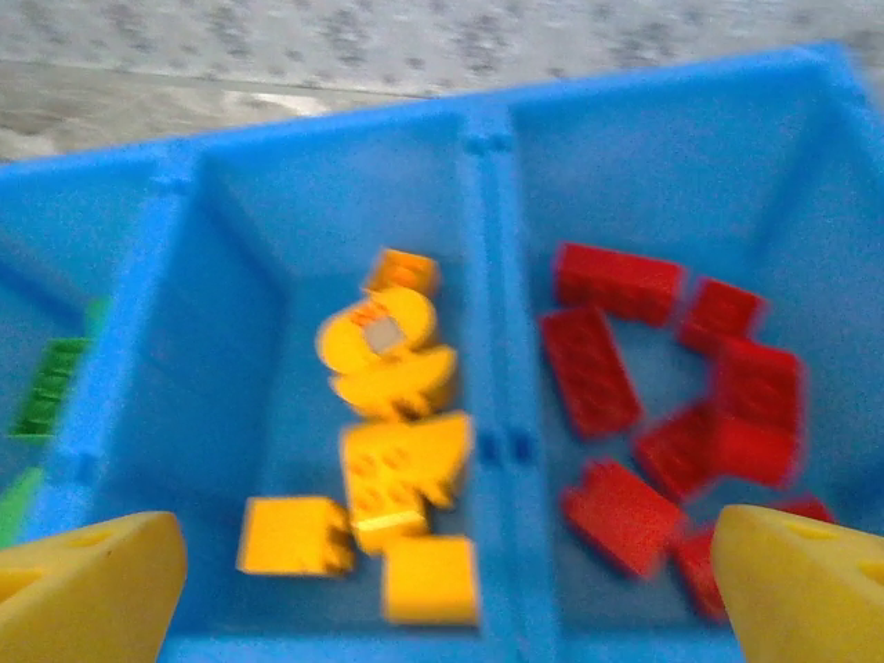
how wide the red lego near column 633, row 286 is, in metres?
It's about 0.032 metres across.
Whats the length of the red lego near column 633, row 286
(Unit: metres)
Roughly 0.063 metres.
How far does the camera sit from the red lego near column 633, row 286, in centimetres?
Roughly 27.9 centimetres.
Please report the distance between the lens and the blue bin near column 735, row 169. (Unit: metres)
0.280 metres, roughly.
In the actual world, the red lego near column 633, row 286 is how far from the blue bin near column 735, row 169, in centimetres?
8.2 centimetres or so.
